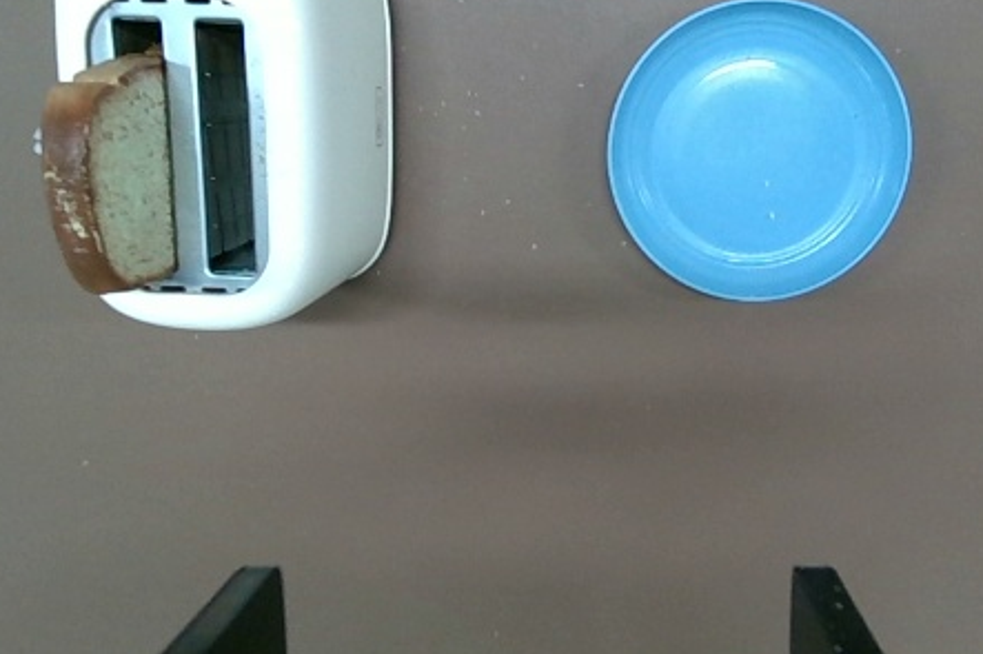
How far is it, along the gripper's heading, from the fingertips to the brown crust at (72, 105)?
[a] 213 mm
[b] 338 mm
=> a
Is the brown crust at (72, 105) leftward or rightward of the gripper?
[a] left
[b] right
=> a
